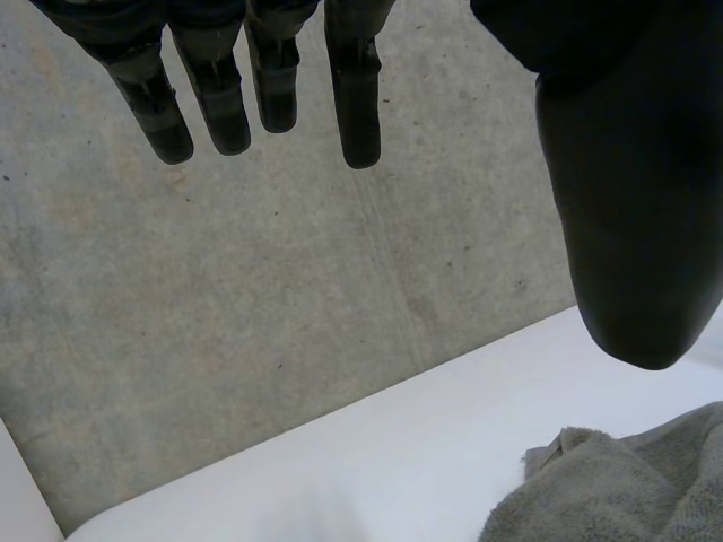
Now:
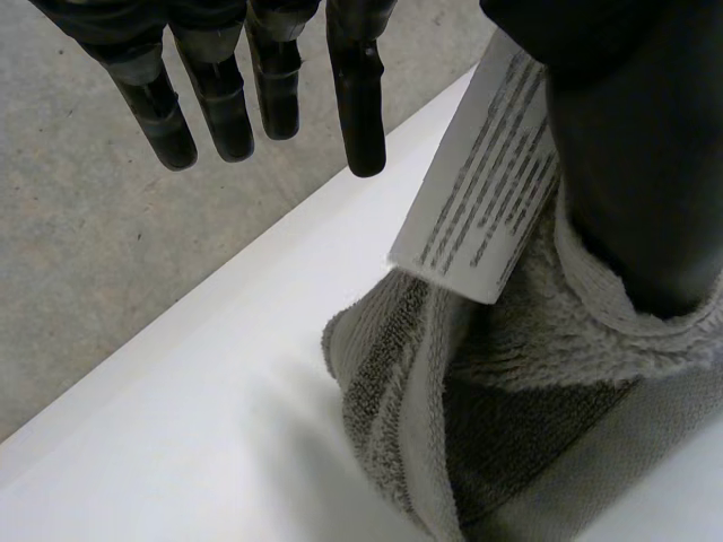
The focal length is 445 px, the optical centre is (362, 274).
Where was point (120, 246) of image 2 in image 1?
[263, 371]
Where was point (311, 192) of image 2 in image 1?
[438, 363]
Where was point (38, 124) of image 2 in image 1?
[240, 264]
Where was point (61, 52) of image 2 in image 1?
[276, 214]
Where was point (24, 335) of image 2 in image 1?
[168, 422]
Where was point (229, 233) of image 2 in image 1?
[354, 382]
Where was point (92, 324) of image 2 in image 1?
[219, 428]
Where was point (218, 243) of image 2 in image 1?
[342, 388]
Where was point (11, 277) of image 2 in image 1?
[178, 374]
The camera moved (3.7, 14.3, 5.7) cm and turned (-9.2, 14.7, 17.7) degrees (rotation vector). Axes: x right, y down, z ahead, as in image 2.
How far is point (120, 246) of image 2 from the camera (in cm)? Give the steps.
Match in image 1: (263, 371)
Lens distortion: small
Corrected for the turn = (263, 371) rotated by (9.2, -14.7, -17.7) degrees = (166, 349)
Shift in y = 349 - 246 = 103 px
Pixels from centre = 349 - 274 = 75 px
Depth = (focal length * move down - pixels from centre * move ahead) / shift = (445 * 14.3 - 75 * 5.7) / 103 = (6363.5 - 427.5) / 103 = 5936 / 103 = 57.6 cm
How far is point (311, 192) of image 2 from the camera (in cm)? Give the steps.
Match in image 1: (438, 363)
Lens distortion: small
Corrected for the turn = (438, 363) rotated by (9.2, -14.7, -17.7) degrees = (336, 281)
Shift in y = 281 - 192 = 89 px
Pixels from centre = 281 - 274 = 7 px
Depth = (focal length * move down - pixels from centre * move ahead) / shift = (445 * 14.3 - 7 * 5.7) / 89 = (6363.5 - 39.9) / 89 = 6323.6 / 89 = 71.1 cm
